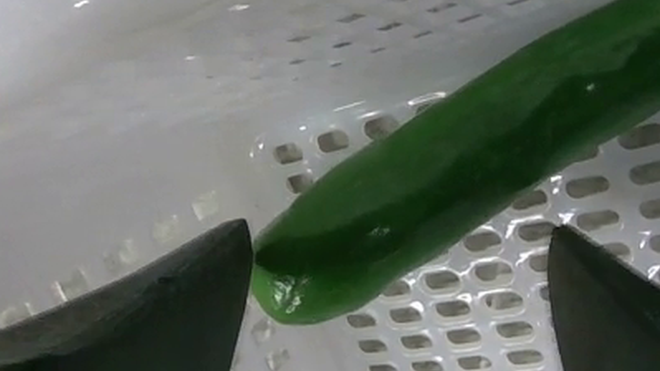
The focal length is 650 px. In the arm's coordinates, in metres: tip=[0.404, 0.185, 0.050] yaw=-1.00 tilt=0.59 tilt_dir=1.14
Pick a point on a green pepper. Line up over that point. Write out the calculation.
Green pepper: at (414, 191)
Spot straight below the gripper: (394, 239)
Gap right in the image ≈ 0.009 m
Gap up in the image ≈ 0.018 m
Image right, in the arm's axes = (cos(yaw), sin(yaw)) = (cos(-1.00), sin(-1.00)) = (0.540, -0.841)
Image up, in the arm's axes = (-sin(yaw), cos(yaw)) = (0.841, 0.540)
Move = gap right * image right + gap up * image up = 0.009 * (0.540, -0.841) + 0.018 * (0.841, 0.540) = (0.020, 0.002) m
Goal = tip + move = (0.404, 0.185) + (0.020, 0.002) = (0.424, 0.187) m
Distance to move = sqrt(0.020^2 + 0.002^2) = 0.02010 m
Already lined up (within 0.02 m)? 0.02010 >= 0.02, so no
